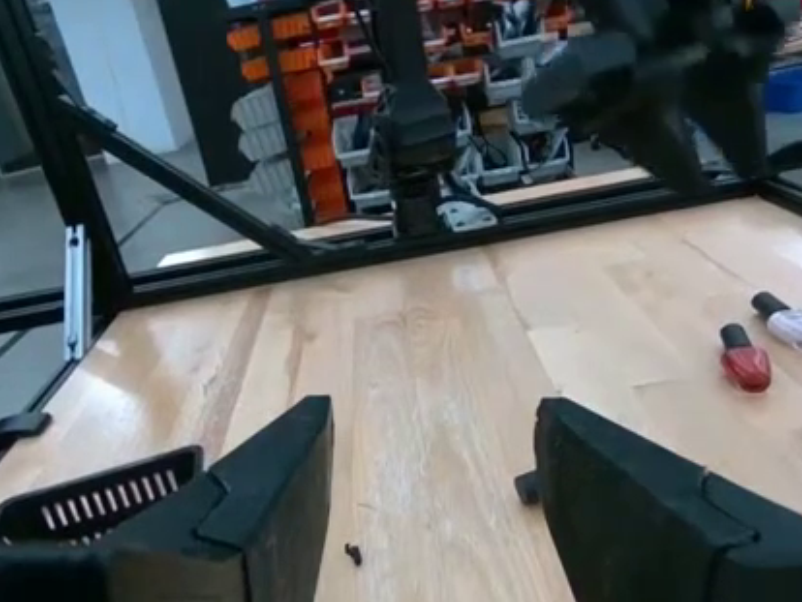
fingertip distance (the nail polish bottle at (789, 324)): 41.4 cm.
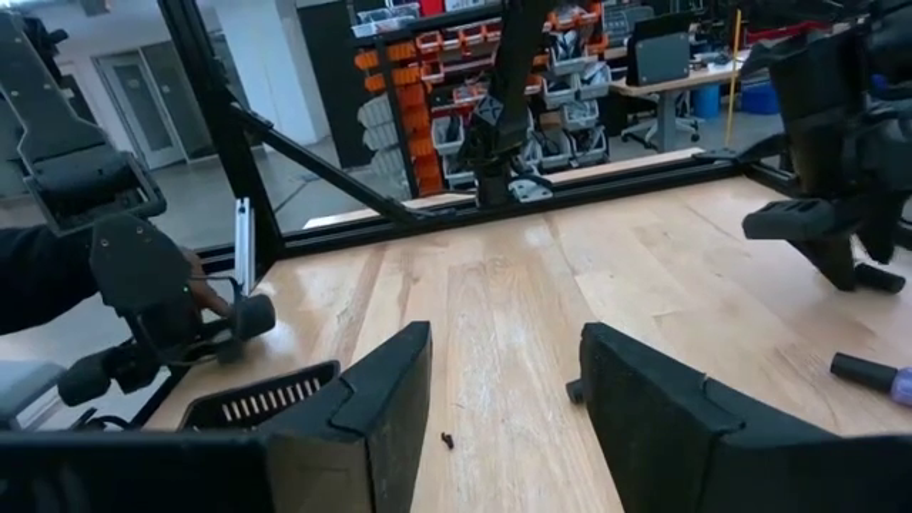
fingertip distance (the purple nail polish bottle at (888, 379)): 31.5 cm.
